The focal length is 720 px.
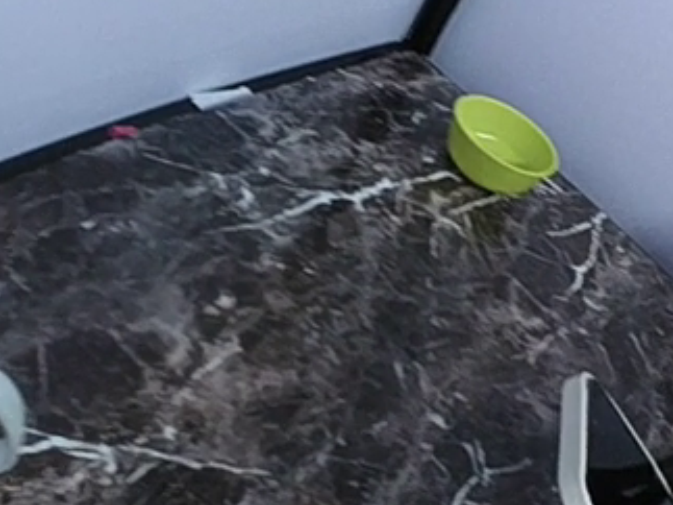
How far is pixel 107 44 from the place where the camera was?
513 mm

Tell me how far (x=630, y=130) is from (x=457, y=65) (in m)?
0.24

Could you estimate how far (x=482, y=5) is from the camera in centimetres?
84.2

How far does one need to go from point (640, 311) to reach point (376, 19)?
0.44 meters

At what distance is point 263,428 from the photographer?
0.42 m

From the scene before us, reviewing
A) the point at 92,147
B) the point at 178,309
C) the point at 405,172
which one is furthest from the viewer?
the point at 405,172

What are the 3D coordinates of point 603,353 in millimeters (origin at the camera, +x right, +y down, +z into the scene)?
(232, 85, 589)

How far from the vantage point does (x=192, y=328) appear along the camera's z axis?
450 mm

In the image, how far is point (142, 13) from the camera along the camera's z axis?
51.9 cm

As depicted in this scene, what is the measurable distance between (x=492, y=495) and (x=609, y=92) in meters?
0.52

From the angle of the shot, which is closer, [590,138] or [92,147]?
[92,147]

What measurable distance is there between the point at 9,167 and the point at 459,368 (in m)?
0.36

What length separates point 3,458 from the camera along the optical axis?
1.010 ft

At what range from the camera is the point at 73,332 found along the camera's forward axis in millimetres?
414

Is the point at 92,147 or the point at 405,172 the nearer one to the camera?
the point at 92,147

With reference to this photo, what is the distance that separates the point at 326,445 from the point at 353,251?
0.17 metres

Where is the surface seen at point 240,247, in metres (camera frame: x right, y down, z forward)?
(-0.069, -0.004, 0.514)

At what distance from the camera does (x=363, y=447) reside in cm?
43.7

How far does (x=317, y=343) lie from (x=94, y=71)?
0.27m

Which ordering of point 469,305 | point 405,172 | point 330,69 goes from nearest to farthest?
point 469,305
point 405,172
point 330,69

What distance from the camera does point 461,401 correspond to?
0.49m

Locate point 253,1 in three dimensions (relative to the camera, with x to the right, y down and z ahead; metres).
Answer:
(-0.073, -0.225, 0.612)

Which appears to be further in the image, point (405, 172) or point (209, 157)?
point (405, 172)
